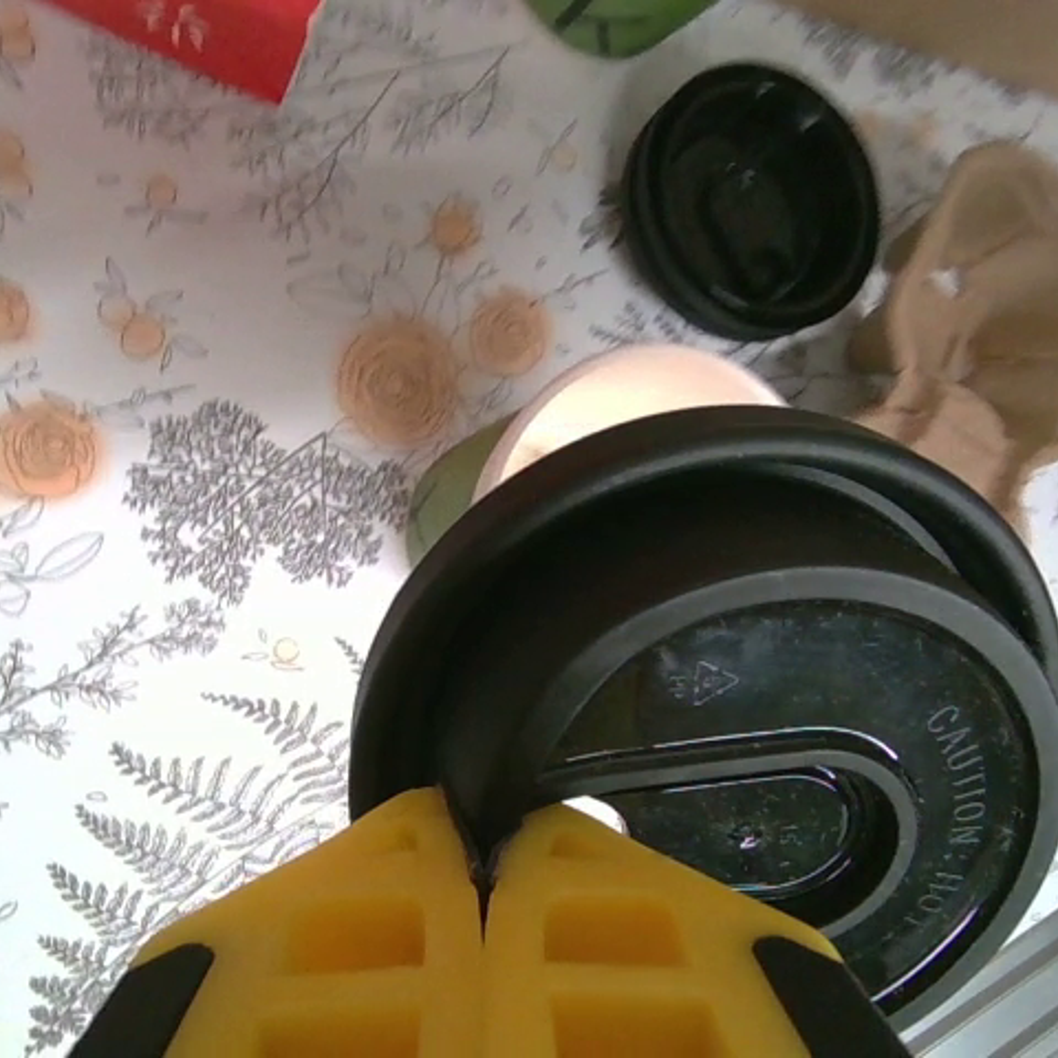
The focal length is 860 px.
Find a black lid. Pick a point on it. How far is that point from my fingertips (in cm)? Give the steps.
Where the fingertips would meet: at (482, 844), depth ≈ 9.4 cm
Black lid: at (750, 181), depth ≈ 29.7 cm
Forward = object depth - fingertip depth = 29.7 - 9.4 = 20.3 cm
Right of the fingertips ≈ 9.7 cm
Down from the fingertips ≈ -15.6 cm
Straight-line distance = √(forward² + right² + down²) = √(20.3² + 9.7² + (-15.6)²) = 27.4 cm
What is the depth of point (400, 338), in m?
0.276
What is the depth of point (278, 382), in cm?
26.3
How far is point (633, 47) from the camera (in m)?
0.272
